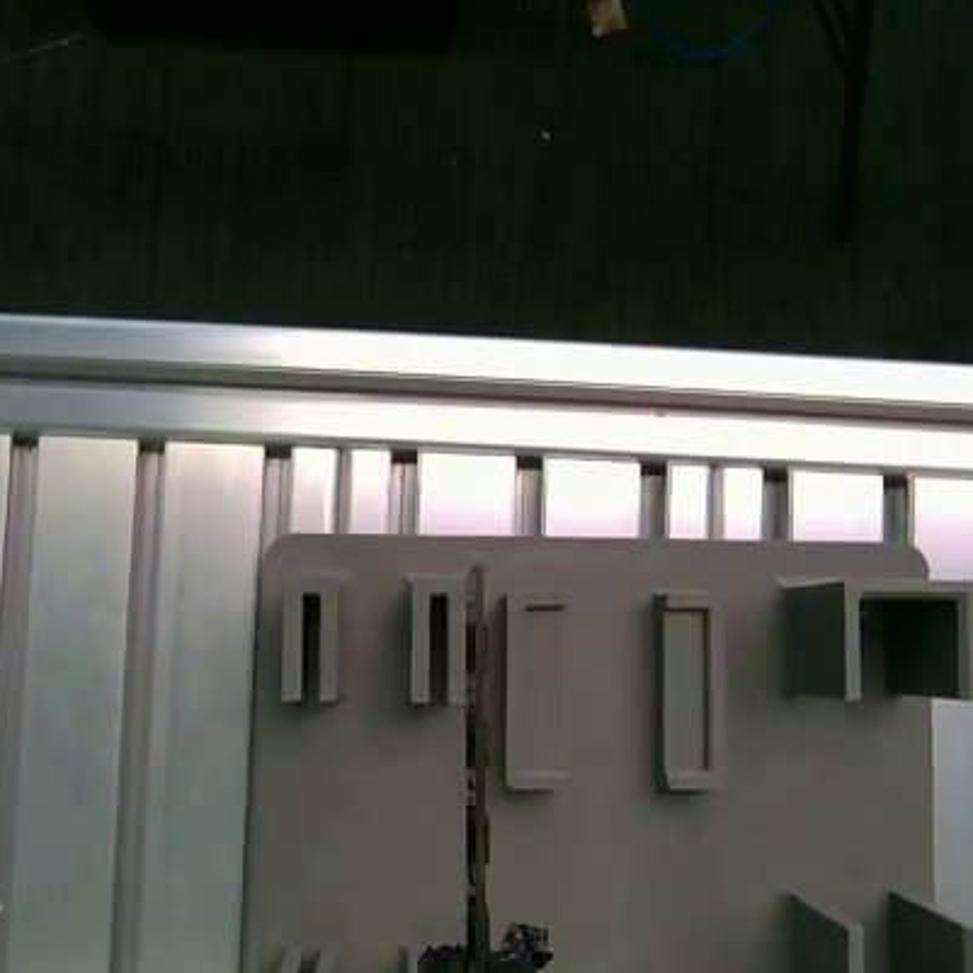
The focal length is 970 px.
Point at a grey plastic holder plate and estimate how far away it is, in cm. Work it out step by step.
Position in the image: (717, 838)
Edge pixels: (250, 807), (931, 832)
Apparent size = √((931 − 250)² + (832 − 807)²) = 681 px
Physical size ≈ 21.0 cm
Distance = focal length × physical size / apparent size = 970 × 21.0 / 681 = 29.9 cm
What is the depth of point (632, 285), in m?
1.112
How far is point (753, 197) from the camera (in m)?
1.129
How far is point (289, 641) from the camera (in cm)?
27.0
